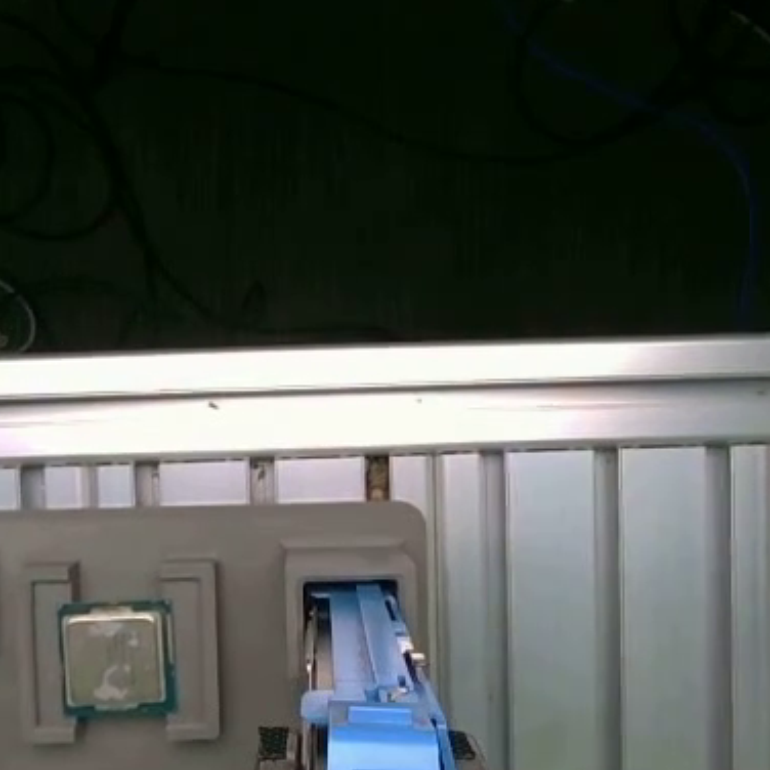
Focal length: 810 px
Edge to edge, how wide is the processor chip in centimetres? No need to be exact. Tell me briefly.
3 cm wide.
